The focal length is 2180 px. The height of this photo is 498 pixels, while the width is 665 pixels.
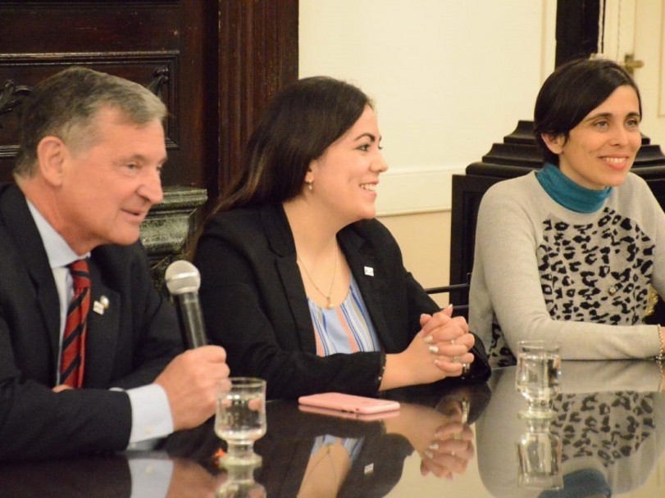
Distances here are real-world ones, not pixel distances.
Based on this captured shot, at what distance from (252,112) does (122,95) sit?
3463mm

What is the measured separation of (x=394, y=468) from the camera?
3211 millimetres

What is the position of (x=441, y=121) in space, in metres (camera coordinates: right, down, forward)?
(0.43, -0.51, 8.63)

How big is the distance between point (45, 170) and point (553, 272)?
1.99m

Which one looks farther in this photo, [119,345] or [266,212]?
[266,212]

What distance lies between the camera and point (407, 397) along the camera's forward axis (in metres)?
4.06

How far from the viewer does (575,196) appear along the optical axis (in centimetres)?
538

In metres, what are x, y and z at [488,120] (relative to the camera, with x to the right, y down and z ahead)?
(0.64, -0.52, 8.90)

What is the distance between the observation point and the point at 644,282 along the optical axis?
545 centimetres

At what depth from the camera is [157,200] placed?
3659mm

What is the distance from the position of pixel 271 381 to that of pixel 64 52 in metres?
2.51

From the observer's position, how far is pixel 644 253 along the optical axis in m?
5.46

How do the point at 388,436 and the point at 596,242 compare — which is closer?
the point at 388,436

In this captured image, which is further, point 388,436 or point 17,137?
point 17,137

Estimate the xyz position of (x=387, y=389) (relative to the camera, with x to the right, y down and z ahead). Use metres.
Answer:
(0.11, 0.27, 4.19)

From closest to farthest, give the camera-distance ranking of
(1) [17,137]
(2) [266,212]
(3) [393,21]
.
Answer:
(2) [266,212]
(1) [17,137]
(3) [393,21]

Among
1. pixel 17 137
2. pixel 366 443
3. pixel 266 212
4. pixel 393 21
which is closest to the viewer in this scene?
pixel 366 443

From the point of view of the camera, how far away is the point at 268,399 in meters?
4.10

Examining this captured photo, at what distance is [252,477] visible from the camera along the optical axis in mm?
3046

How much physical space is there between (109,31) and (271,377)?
2605mm

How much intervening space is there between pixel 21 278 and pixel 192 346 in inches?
12.2

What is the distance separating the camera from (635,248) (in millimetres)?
5416

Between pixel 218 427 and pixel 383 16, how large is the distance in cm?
508
